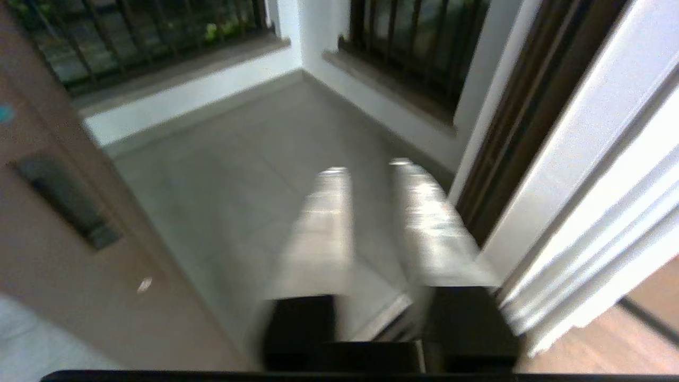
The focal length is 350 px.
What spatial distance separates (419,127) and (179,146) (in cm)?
128.1

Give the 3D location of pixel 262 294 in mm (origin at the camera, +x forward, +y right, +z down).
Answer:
(1332, -301, 380)

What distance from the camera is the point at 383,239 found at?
4.991 ft

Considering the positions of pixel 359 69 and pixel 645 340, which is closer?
pixel 645 340

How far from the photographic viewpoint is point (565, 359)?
4.083 feet

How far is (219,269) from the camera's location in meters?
1.37

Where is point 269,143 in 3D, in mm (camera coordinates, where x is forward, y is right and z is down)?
(1884, -388, -288)

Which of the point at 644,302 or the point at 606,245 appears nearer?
the point at 606,245

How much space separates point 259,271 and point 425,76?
1259 mm

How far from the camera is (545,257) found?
82.2cm

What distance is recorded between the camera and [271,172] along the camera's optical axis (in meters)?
1.77

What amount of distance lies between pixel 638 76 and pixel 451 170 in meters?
1.28

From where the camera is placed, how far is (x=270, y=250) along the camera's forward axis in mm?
1458

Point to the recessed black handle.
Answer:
[66, 203]

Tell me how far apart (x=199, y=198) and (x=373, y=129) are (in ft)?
3.31

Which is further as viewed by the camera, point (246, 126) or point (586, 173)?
point (246, 126)

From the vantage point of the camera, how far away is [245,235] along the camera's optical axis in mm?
1499

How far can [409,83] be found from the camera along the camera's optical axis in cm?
182.5
